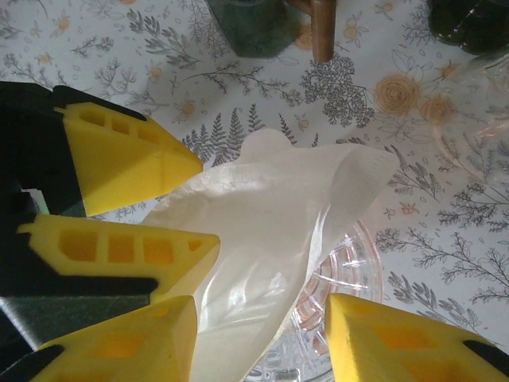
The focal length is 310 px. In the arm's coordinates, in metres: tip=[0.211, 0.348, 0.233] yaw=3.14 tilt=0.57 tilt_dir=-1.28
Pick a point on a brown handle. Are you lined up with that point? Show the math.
Brown handle: at (319, 29)
Going straight down, the gripper lands at: (298, 248)
Error right in the picture ≈ 0.027 m
Error up in the picture ≈ 0.181 m
Picture right, in the arm's axes = (cos(yaw), sin(yaw)) = (cos(3.14), sin(3.14)) = (-1.000, 0.002)
Picture up, in the arm's axes = (-sin(yaw), cos(yaw)) = (-0.002, -1.000)
Move = error right · picture right + error up · picture up = 0.027 · (-1.000, 0.002) + 0.181 · (-0.002, -1.000) = (-0.027, -0.181) m
New position = tip + move = (0.211, 0.348) + (-0.027, -0.181) = (0.184, 0.167) m
Distance to move = √((-0.027)² + (-0.181)²) = 0.183 m
Lined up (within 0.02 m)? 0.183 ≥ 0.02, so no
